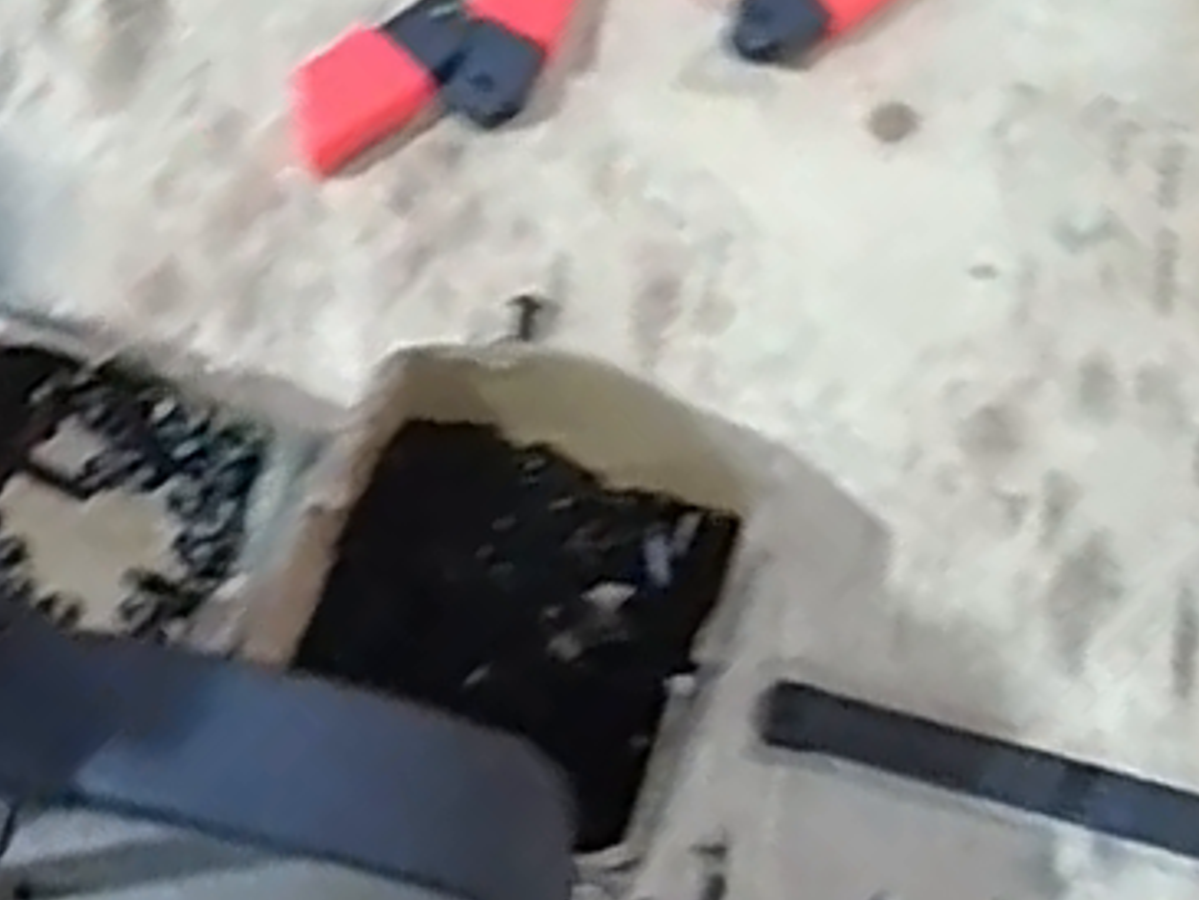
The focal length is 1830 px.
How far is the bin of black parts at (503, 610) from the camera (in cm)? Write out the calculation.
Opposite edges: (318, 458), (714, 683)
Real span: about 15.2 cm
Apparent span = sqrt((714 - 318)^2 + (683 - 458)^2) = 455 px
Depth = focal length * real span / apparent span = 1830 * 15.2 / 455 = 61.1 cm
